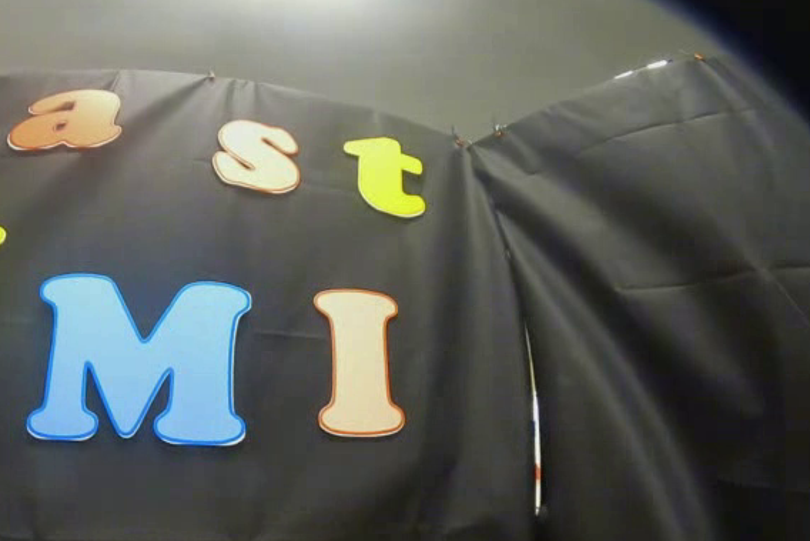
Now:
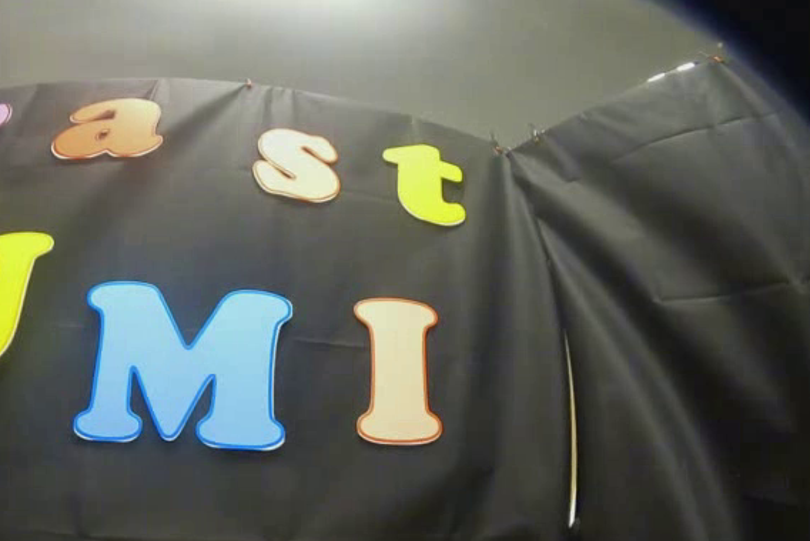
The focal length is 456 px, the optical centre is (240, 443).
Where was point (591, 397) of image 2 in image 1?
[553, 387]
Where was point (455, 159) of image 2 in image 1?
[416, 151]
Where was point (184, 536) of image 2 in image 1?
[145, 536]
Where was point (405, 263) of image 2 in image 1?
[365, 254]
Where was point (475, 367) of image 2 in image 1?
[437, 358]
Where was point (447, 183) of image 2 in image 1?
[407, 175]
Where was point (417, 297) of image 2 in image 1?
[377, 288]
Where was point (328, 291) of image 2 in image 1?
[287, 283]
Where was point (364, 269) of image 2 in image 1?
[323, 260]
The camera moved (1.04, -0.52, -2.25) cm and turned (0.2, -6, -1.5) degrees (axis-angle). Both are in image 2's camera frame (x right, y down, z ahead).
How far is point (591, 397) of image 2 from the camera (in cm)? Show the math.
Match in image 1: (553, 387)
Lens distortion: too large to triangulate
Depth by eye ≈ 72.1 cm
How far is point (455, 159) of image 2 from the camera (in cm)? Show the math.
Match in image 1: (416, 151)
Lens distortion: too large to triangulate
Depth by eye ≈ 82.2 cm
